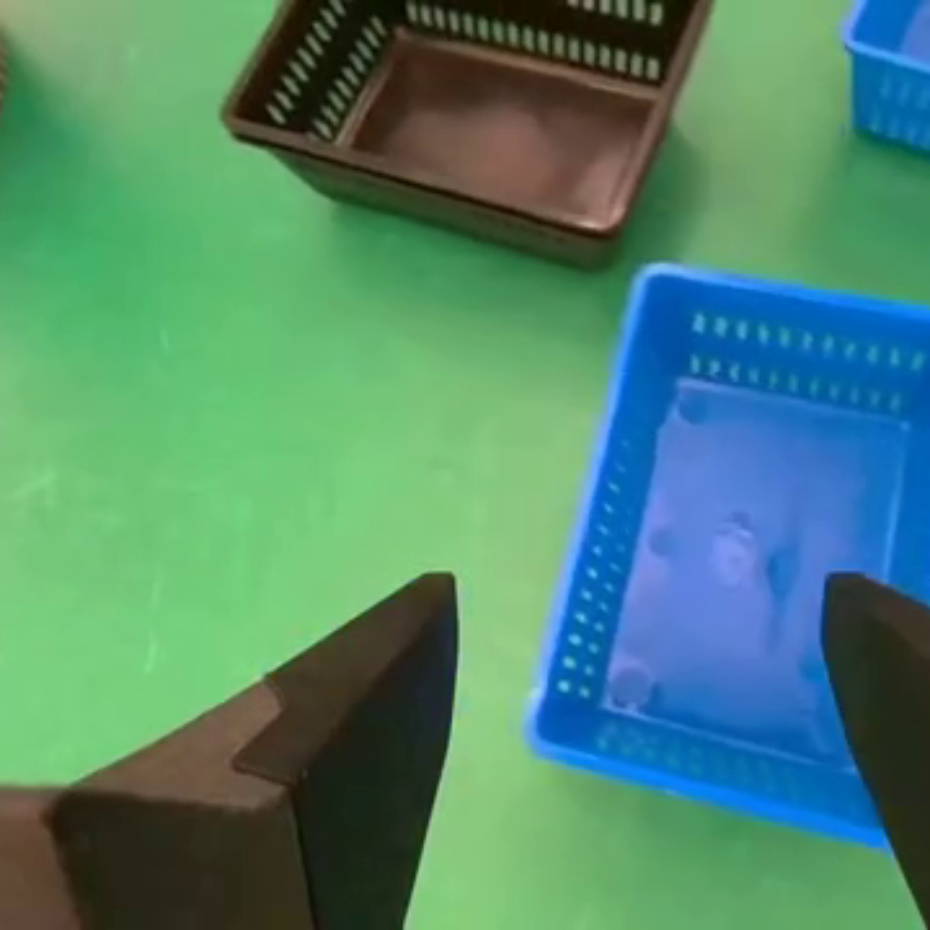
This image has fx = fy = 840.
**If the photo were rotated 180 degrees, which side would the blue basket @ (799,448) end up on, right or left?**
left

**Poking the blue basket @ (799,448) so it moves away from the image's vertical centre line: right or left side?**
left

